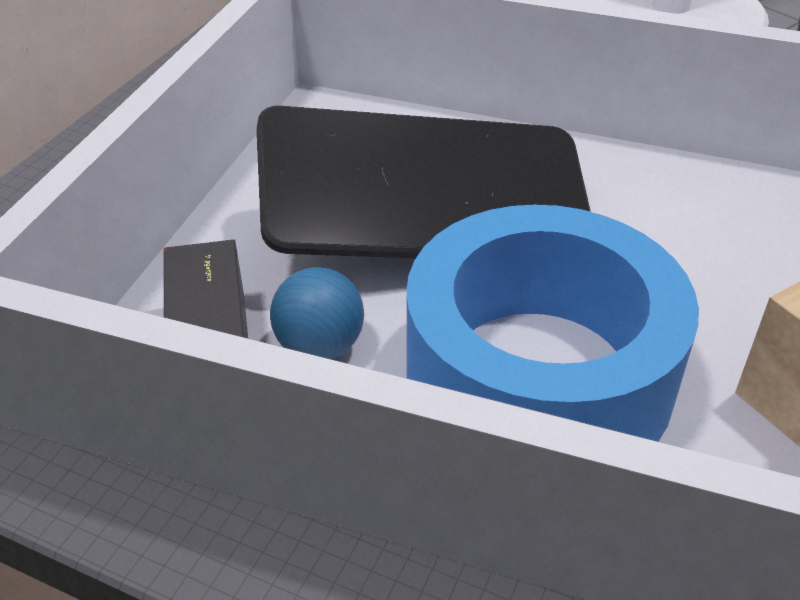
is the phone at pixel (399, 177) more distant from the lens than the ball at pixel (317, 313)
Yes.
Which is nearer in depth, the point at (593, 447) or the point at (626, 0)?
point at (593, 447)
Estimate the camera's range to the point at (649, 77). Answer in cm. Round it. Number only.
50
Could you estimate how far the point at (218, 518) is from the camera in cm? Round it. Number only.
35
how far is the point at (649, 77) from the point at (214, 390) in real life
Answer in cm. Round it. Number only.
31
